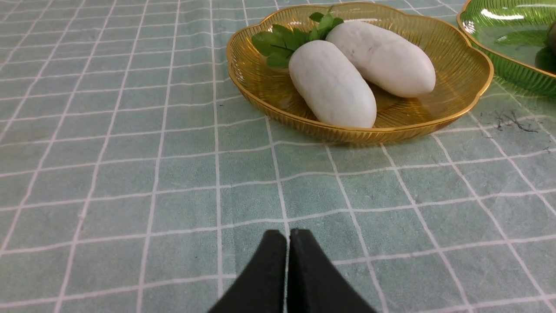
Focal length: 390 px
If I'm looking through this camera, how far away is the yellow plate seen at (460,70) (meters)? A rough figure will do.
about 0.40 meters
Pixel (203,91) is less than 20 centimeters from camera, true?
no
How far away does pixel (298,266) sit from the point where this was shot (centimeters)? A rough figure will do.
about 9 centimeters
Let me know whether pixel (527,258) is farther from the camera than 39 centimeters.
no
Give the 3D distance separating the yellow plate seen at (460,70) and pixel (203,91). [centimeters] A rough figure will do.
about 26 centimeters
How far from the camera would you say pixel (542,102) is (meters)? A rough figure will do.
about 0.37 meters
